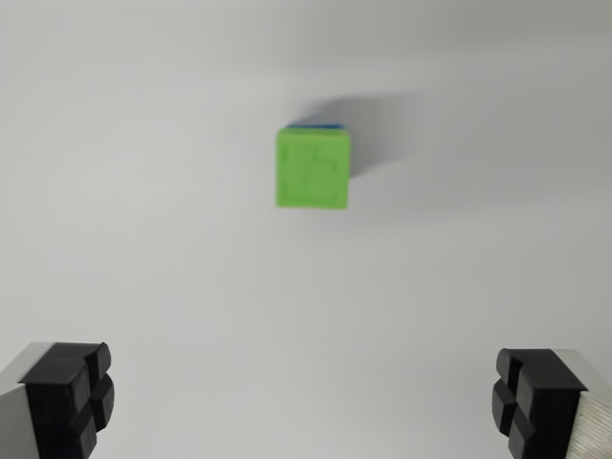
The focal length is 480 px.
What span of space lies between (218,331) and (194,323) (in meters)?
0.026

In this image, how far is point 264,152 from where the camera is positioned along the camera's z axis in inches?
17.93

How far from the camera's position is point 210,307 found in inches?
19.73

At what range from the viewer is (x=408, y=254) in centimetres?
48.3

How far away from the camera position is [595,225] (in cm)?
47.3

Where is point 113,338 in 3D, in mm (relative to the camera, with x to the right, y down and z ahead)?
(-211, 113, 513)

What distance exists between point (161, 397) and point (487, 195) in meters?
0.403

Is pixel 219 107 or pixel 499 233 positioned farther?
pixel 499 233

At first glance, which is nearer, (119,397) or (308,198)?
(308,198)

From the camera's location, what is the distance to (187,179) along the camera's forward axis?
0.463 meters

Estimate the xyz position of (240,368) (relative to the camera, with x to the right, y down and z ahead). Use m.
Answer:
(-0.078, 0.148, 0.522)

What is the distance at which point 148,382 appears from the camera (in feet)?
1.731

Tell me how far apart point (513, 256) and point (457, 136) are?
13.5 centimetres

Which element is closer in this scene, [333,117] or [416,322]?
[333,117]

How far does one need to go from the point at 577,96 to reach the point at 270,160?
284 millimetres

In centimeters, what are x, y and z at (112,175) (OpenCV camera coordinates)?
(-19.1, -5.3, 46.3)

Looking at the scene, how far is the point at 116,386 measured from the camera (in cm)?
53.0

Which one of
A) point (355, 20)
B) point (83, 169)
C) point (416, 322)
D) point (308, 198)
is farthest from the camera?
point (416, 322)

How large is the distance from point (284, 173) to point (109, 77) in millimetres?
204

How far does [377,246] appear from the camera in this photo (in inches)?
18.93

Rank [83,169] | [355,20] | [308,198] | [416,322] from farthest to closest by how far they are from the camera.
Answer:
[416,322] > [83,169] > [355,20] > [308,198]

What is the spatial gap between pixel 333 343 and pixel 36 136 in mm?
352

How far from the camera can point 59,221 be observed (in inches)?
18.76
